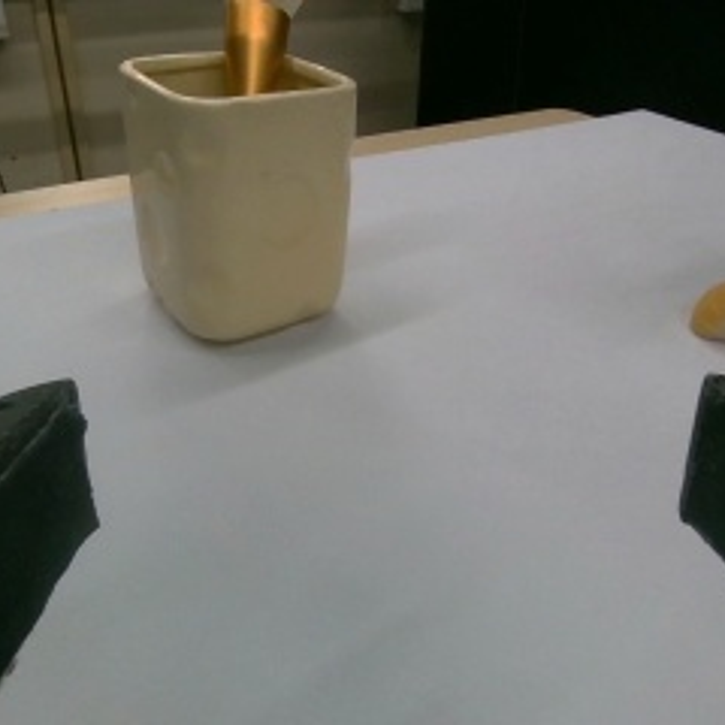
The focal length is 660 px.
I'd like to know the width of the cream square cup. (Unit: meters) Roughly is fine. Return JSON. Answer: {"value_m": 0.09}
